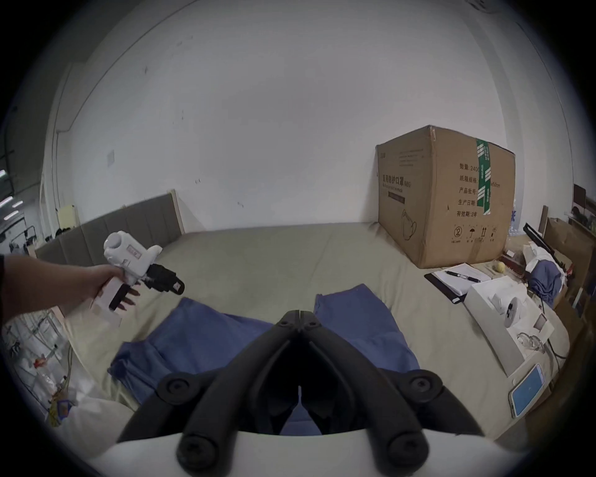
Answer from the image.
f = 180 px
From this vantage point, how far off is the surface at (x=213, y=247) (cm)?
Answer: The surface at (x=213, y=247) sits about 90.4 cm away.
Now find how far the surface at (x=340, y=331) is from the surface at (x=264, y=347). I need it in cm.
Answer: 33.5 cm or so.
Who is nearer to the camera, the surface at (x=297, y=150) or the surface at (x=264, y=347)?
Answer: Should be the surface at (x=264, y=347).
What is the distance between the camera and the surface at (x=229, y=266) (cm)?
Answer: The surface at (x=229, y=266) sits about 68.8 cm away.
